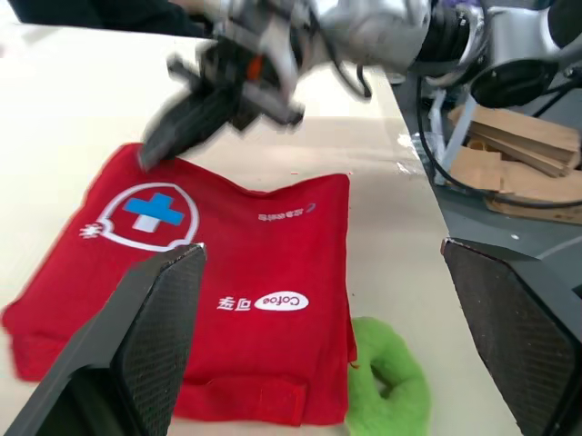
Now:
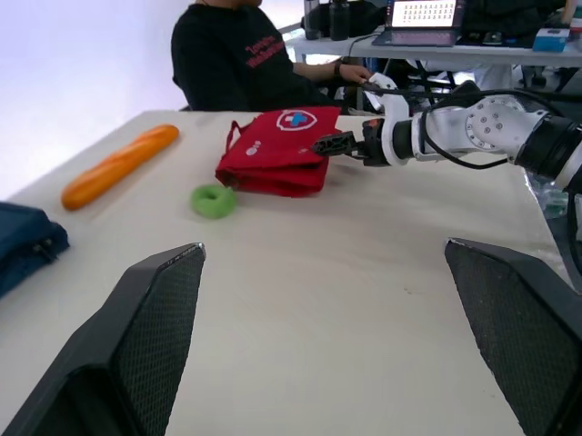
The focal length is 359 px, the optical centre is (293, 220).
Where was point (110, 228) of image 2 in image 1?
out of view
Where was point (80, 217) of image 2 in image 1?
out of view
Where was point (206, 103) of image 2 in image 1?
[37, 16]
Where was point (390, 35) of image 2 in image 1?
out of view
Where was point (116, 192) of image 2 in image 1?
out of view
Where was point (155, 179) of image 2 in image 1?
out of view
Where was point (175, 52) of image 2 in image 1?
out of view
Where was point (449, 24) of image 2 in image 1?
out of view
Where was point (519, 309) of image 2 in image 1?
on the gripper
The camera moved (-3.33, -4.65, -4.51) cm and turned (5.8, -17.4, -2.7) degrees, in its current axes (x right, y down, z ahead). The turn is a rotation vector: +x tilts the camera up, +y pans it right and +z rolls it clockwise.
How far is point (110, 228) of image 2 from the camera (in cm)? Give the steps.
Match in image 1: out of view, so can't triangulate
Depth by eye: about 48.0 cm
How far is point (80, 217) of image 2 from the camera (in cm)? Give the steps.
Match in image 1: out of view, so can't triangulate
Depth by eye: about 50.7 cm
